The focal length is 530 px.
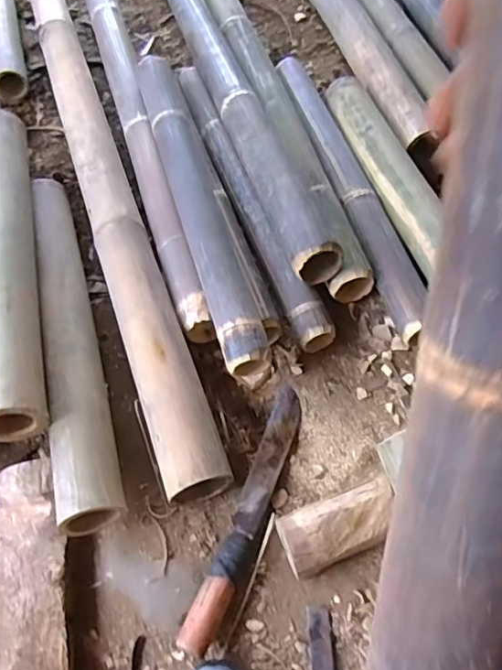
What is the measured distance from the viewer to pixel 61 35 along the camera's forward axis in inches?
43.39

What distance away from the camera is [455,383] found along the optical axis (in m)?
0.192

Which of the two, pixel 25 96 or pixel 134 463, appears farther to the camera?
pixel 25 96

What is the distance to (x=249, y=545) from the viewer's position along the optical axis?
627mm

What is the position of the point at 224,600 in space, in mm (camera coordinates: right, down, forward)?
(-30, 302, 598)

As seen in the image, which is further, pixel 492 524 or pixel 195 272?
pixel 195 272

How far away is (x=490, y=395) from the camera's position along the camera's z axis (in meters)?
0.185

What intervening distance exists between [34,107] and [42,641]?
1.025 metres

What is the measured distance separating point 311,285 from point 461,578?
1.807ft

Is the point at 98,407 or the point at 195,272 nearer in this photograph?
the point at 98,407

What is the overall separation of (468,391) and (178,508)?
22.17 inches

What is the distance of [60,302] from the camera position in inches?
30.34

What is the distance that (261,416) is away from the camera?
74.7 cm

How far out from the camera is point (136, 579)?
2.070ft

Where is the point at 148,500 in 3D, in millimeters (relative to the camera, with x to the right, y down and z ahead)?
(-135, 217, 695)

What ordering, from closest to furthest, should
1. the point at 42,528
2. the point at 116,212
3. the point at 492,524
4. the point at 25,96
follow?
the point at 492,524, the point at 42,528, the point at 116,212, the point at 25,96

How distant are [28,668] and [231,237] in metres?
0.598

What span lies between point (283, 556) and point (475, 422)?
1.674 ft

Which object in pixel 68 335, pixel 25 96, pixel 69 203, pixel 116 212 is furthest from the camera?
pixel 25 96

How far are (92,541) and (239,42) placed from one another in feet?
3.073

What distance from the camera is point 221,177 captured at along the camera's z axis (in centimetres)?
91.4

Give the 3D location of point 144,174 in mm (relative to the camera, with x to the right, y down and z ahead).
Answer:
(-180, -272, 906)

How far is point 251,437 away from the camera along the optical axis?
0.728 metres
